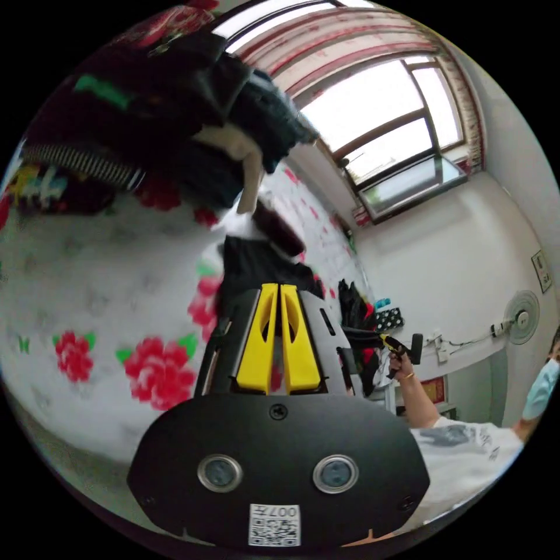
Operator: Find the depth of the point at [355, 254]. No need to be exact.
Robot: 229cm
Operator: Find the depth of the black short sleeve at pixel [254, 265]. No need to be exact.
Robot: 56cm
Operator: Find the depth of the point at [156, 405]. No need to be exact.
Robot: 22cm
